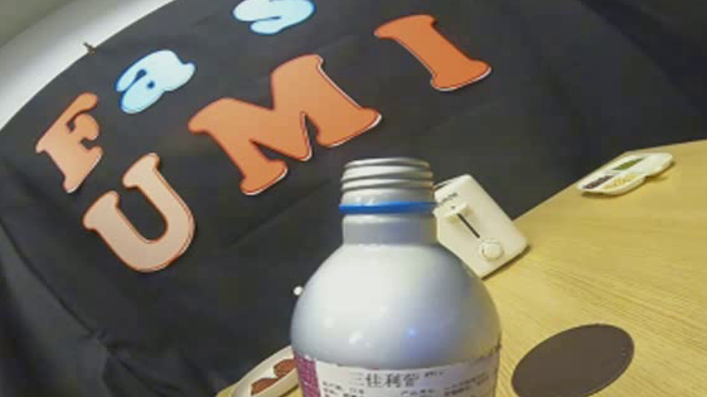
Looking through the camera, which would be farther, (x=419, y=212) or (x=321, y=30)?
(x=321, y=30)

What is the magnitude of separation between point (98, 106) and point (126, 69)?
0.107 metres

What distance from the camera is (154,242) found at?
2.589 feet

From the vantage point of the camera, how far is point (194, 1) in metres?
0.781

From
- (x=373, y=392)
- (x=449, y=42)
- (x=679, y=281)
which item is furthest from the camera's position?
(x=449, y=42)

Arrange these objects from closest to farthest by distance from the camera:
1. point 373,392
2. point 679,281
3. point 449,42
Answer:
point 373,392
point 679,281
point 449,42

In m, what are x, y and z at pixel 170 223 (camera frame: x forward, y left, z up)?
(0.786, 0.372, -0.042)

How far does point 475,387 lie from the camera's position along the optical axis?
0.095 metres

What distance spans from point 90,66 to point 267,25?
0.429 metres

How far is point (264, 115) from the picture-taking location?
2.534ft

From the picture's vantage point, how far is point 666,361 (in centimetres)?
14.6

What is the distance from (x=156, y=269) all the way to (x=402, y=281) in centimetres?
82.4

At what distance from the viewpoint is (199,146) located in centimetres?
77.8

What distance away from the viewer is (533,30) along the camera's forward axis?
735 millimetres

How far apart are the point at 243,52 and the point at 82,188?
472mm

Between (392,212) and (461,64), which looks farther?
(461,64)

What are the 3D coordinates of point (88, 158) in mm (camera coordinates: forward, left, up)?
(777, 580, 137)

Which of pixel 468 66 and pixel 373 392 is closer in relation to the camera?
pixel 373 392

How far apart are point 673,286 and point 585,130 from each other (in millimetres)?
649

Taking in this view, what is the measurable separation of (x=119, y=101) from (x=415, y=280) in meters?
0.894

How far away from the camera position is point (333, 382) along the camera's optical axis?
0.096m

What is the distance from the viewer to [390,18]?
2.465ft

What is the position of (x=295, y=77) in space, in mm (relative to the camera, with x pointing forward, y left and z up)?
(765, 113, 272)
